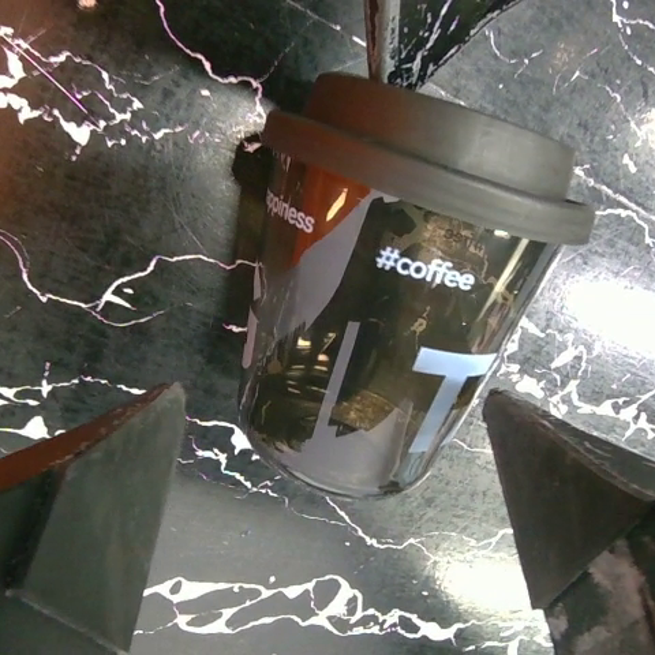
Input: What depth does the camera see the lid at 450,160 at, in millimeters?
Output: Approximately 110 millimeters.
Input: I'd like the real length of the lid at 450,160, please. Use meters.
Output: 0.065 meters end to end.
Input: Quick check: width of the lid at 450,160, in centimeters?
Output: Approximately 2.1 centimeters.
